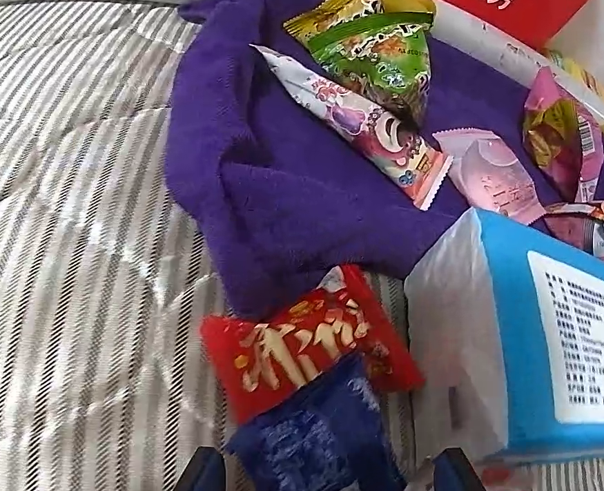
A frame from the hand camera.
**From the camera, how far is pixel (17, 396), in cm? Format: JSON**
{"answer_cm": 11.4}

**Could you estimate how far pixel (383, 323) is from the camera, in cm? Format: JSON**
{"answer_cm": 15.3}

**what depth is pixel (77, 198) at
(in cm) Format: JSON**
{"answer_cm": 16.5}

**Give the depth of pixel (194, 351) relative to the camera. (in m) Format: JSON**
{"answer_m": 0.144}

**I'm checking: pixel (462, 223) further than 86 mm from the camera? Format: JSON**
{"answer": true}

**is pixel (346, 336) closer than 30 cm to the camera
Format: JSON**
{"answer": true}

